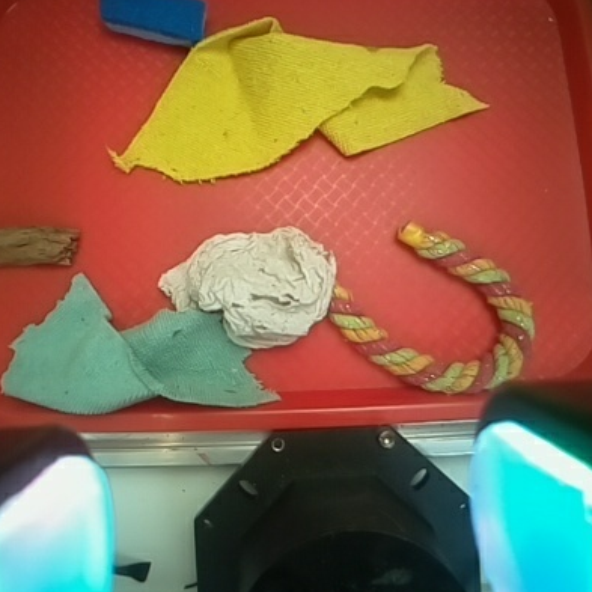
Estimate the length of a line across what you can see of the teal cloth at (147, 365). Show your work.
True size: about 14.7 cm
Endpoints: (25, 329), (268, 402)
Size in the image = sqrt((268 - 25)^2 + (402 - 329)^2) = 254 px
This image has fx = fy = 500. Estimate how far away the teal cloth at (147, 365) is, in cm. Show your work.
Distance = focal length * true size / size in the image = 500 * 14.7 / 254 = 28.9 cm
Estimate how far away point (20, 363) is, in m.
0.278
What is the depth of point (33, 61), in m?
0.305
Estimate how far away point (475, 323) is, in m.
0.286
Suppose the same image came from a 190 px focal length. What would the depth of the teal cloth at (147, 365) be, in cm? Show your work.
Distance = focal length * true size / size in the image = 190 * 14.7 / 254 = 11.0 cm
